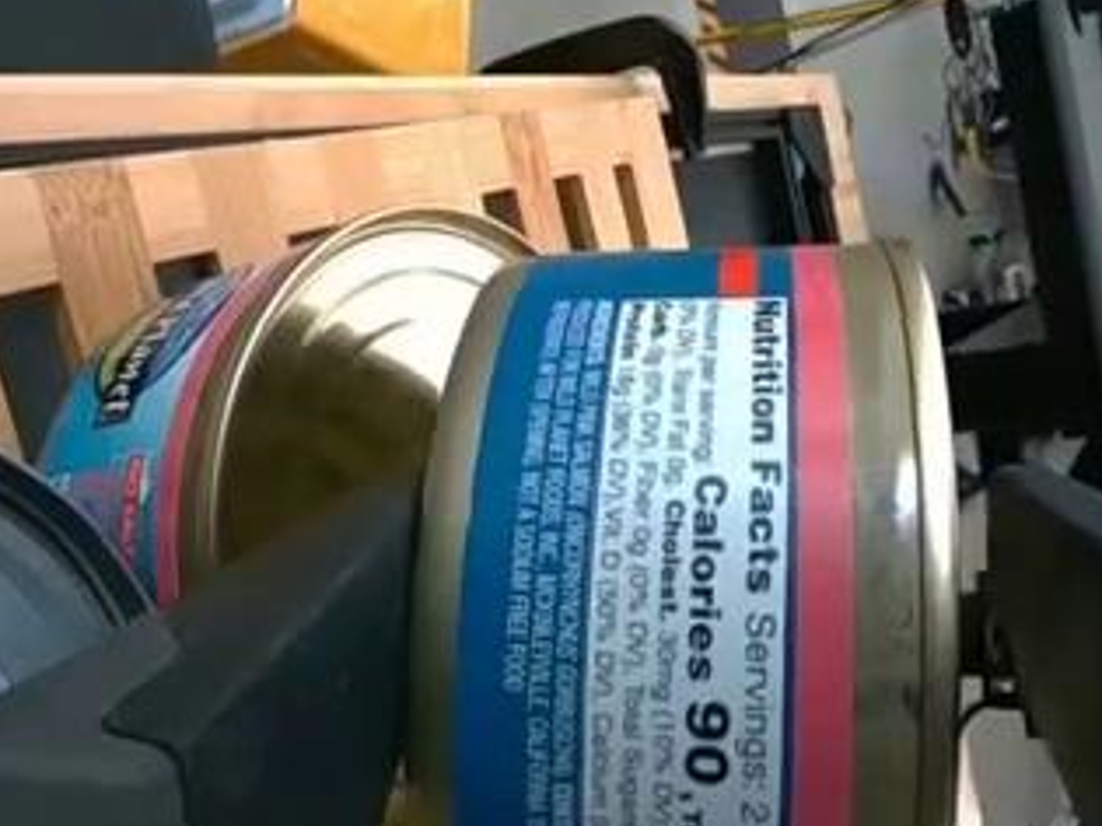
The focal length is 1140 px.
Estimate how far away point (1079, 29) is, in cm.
101.0
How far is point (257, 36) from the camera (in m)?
1.173
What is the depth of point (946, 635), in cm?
8.9
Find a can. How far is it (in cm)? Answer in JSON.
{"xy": [680, 761], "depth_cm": 8.8}
